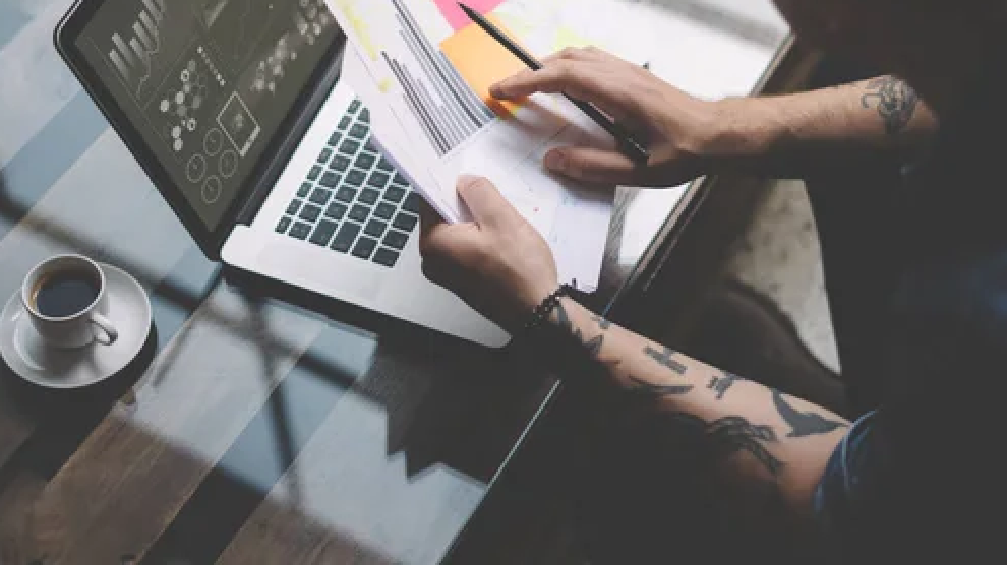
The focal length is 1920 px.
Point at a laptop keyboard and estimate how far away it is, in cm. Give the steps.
Position in the image: (352, 198)
Edges: (352, 100), (363, 259)
Apparent size = sqrt((363 - 352)^2 + (259 - 100)^2) = 159 px
Physical size: about 11.4 cm
Distance from the camera = focal length * physical size / apparent size = 1920 * 11.4 / 159 = 137.7 cm
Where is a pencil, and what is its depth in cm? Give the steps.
Position in the image: (580, 104)
Edges: (458, 5), (647, 161)
Apparent size = sqrt((647 - 458)^2 + (161 - 5)^2) = 245 px
Physical size: about 17.5 cm
Distance from the camera = focal length * physical size / apparent size = 1920 * 17.5 / 245 = 137.1 cm
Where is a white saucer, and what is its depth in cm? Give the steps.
Position in the image: (78, 358)
Edges: (5, 362), (151, 314)
Apparent size = sqrt((151 - 5)^2 + (362 - 314)^2) = 154 px
Physical size: about 10.5 cm
Distance from the camera = focal length * physical size / apparent size = 1920 * 10.5 / 154 = 130.9 cm
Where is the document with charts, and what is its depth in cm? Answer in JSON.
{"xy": [462, 59], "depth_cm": 138.7}
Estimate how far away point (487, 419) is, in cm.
131.1
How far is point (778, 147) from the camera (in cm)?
140.9
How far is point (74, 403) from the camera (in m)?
1.30
